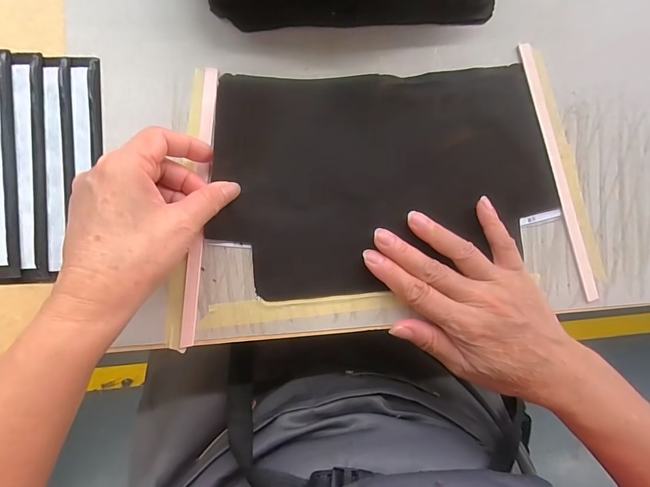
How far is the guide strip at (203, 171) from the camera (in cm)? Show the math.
Opposite edges: (205, 68), (182, 348)
True size: about 21.9 cm
Apparent size = sqrt((205 - 182)^2 + (348 - 68)^2) = 281 px
Focal length: about 370 px
Depth = focal length * true size / apparent size = 370 * 21.9 / 281 = 28.8 cm
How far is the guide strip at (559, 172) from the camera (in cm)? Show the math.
Opposite edges: (523, 44), (593, 301)
True size: about 21.8 cm
Apparent size = sqrt((593 - 523)^2 + (301 - 44)^2) = 266 px
Depth = focal length * true size / apparent size = 370 * 21.8 / 266 = 30.3 cm
